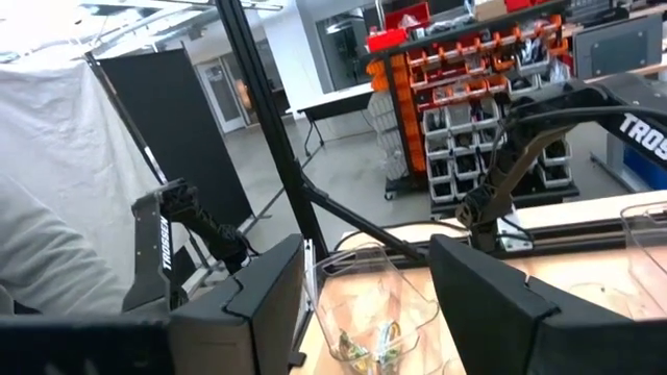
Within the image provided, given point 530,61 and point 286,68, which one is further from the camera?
point 286,68

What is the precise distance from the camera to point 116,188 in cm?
213.2

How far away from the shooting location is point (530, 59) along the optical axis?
1837 mm

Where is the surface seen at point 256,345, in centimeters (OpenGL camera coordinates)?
(-1.4, -2.8, -6.0)

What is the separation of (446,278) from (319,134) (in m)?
4.749

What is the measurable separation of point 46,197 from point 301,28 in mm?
3966

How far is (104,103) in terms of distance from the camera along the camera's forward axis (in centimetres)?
215.2

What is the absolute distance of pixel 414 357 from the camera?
1.733 feet

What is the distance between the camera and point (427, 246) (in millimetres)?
743

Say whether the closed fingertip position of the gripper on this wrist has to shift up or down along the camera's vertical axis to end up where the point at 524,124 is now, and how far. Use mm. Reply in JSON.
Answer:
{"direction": "up", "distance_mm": 99}

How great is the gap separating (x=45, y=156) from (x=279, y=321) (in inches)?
90.51

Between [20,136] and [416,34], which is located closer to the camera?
[20,136]

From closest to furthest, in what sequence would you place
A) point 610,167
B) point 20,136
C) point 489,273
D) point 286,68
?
1. point 489,273
2. point 20,136
3. point 610,167
4. point 286,68

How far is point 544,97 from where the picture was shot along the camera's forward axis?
38.9 centimetres

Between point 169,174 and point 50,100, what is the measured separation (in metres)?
0.843

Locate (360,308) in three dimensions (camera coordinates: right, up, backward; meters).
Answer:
(0.050, -0.237, -0.662)

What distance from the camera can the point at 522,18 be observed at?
70.36 inches

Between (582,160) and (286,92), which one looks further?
(286,92)

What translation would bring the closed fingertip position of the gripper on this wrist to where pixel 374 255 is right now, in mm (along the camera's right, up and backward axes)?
(79, -133, -652)

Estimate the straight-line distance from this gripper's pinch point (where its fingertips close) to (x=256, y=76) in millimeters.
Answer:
579

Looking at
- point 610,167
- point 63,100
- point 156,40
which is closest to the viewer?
point 63,100

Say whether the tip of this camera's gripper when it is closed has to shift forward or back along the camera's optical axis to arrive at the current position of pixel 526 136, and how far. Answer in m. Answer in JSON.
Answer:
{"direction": "forward", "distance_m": 0.330}

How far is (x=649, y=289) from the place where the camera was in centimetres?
51.6

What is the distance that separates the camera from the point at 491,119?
2.072 m

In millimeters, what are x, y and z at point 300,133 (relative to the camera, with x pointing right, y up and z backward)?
(-507, 814, -4984)

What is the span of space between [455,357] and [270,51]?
209.44 inches

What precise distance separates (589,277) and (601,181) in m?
2.087
